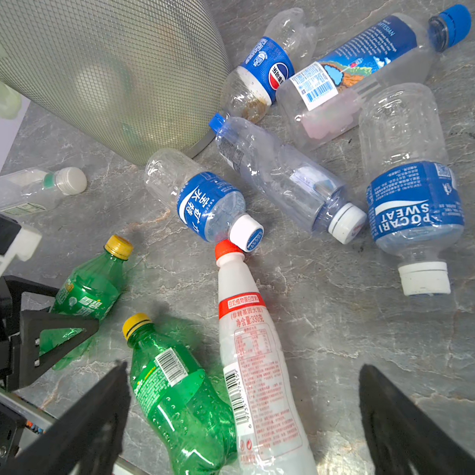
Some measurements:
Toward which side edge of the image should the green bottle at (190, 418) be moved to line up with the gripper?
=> Right
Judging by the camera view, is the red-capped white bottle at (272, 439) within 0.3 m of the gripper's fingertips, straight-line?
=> Yes
